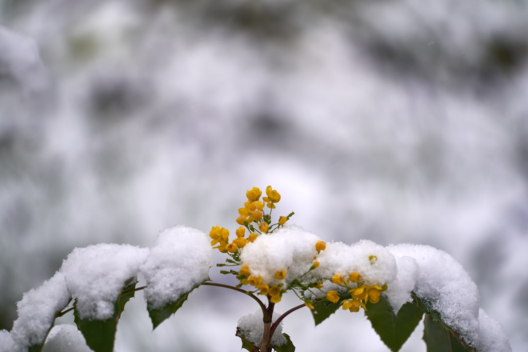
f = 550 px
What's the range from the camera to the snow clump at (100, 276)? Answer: 30.4 cm
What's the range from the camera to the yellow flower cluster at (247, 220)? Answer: 33.8 cm
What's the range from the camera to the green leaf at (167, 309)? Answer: 28.4 cm
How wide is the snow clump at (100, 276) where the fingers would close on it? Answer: 4.4 cm
